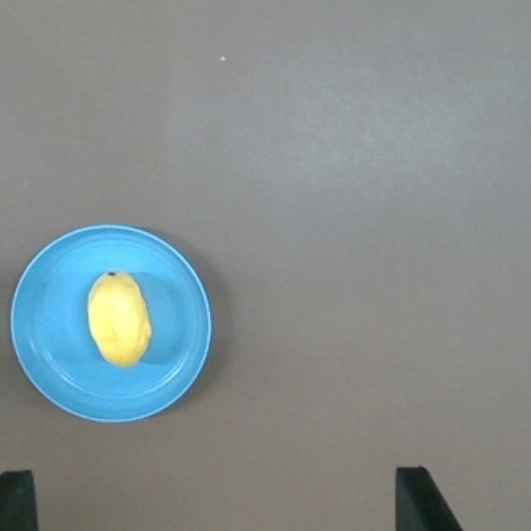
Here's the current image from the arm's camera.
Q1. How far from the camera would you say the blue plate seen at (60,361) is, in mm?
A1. Roughly 621 mm

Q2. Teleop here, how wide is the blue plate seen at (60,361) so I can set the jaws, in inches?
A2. Roughly 8 in

